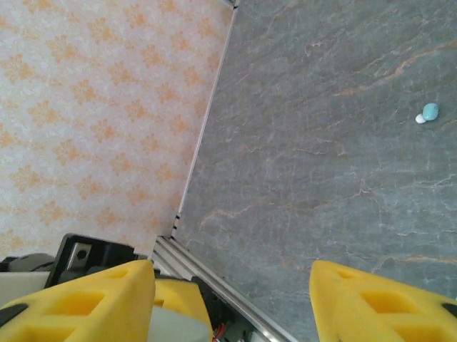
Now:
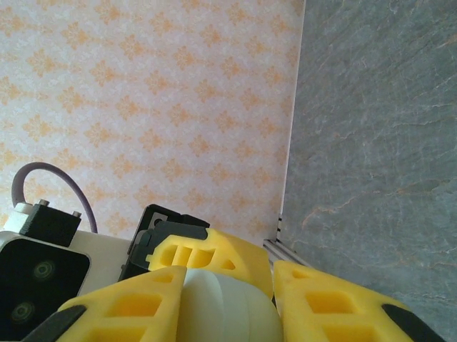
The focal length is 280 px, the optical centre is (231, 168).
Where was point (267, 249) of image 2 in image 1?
[159, 245]
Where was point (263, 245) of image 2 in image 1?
[156, 241]
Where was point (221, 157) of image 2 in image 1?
[126, 146]
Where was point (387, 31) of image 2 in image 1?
[300, 69]
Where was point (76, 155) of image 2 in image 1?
out of view
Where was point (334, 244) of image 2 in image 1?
[228, 245]
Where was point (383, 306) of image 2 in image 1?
on the gripper
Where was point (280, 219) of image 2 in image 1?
[177, 217]
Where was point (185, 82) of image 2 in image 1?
[98, 58]
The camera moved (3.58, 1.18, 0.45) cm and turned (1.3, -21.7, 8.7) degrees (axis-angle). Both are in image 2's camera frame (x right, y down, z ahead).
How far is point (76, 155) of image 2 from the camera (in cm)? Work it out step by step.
In image 1: out of view, so can't triangulate
Depth ≈ 64.7 cm
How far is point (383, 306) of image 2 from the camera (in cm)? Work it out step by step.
In image 1: it moves with the camera, so can't triangulate
Depth ≈ 6.2 cm
